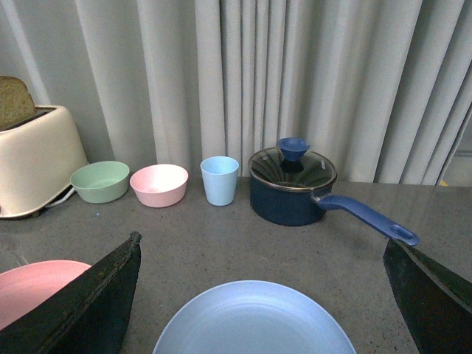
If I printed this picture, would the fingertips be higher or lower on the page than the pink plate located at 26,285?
Higher
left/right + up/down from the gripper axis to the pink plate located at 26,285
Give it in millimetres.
295 mm to the left / 254 mm down
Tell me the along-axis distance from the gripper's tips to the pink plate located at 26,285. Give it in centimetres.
About 20 cm
